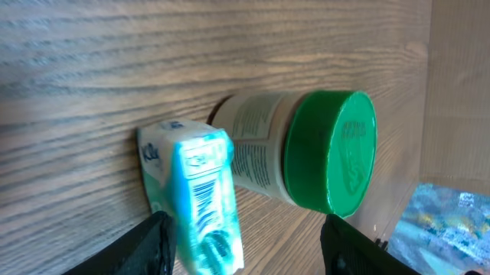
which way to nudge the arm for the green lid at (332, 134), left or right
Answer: right
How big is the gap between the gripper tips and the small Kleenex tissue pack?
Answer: 1.5 inches
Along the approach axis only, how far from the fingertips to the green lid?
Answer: 1.0 inches
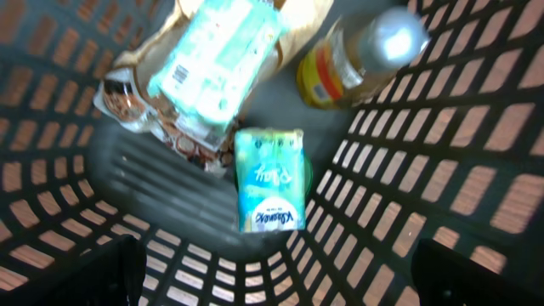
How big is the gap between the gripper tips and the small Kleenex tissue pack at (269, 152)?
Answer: 4.3 inches
